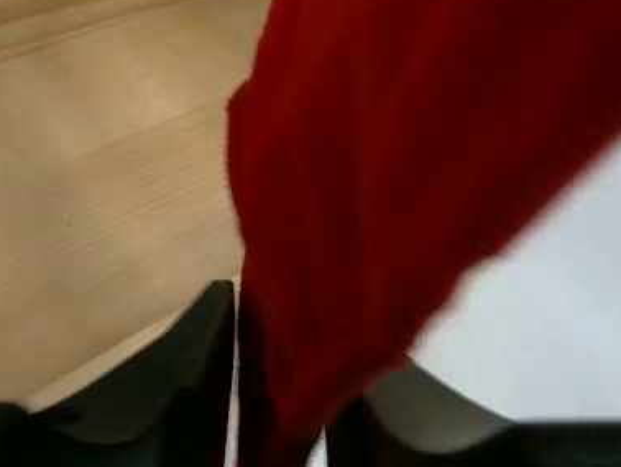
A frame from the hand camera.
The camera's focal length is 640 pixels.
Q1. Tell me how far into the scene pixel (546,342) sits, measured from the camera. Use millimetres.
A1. 396 mm or so.

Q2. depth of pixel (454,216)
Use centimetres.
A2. It's 6.1 cm away.

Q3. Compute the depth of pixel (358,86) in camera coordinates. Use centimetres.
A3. The depth is 7.3 cm.

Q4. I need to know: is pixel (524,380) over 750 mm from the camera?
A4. No

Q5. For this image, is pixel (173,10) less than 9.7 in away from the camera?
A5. No

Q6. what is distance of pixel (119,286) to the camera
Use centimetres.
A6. It's 32.8 cm away.

